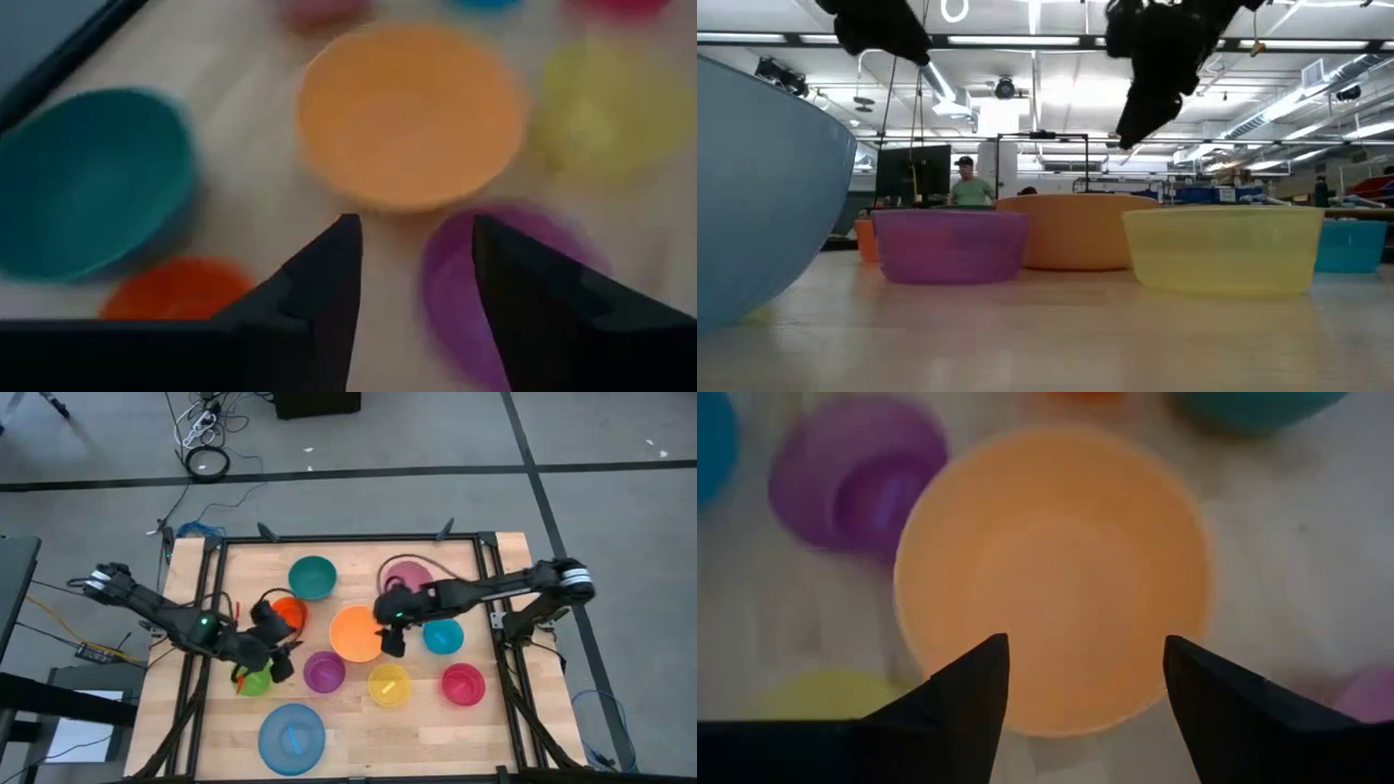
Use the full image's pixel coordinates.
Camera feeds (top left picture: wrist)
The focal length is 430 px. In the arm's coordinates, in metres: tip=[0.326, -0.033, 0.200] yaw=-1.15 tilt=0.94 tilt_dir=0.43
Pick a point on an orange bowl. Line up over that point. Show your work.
Orange bowl: pixel (410, 117)
Going straight down, the gripper lands at: (402, 359)
Offset right in the picture ≈ 0.012 m
Offset up in the picture ≈ 0.199 m
Picture right, in the arm's axes = (cos(yaw), sin(yaw)) = (cos(-1.15), sin(-1.15)) = (0.408, -0.913)
Picture up, in the arm's axes = (-sin(yaw), cos(yaw)) = (0.913, 0.408)
Move = offset right * picture right + offset up * picture up = 0.012 * (0.408, -0.913) + 0.199 * (0.913, 0.408) = (0.187, 0.070) m
Goal = tip + move = (0.326, -0.033) + (0.187, 0.070) = (0.513, 0.037) m
Distance to move = sqrt(0.187^2 + 0.070^2) = 0.200 m
Lined up already (within 0.02 m)? 0.200 >= 0.02, so no
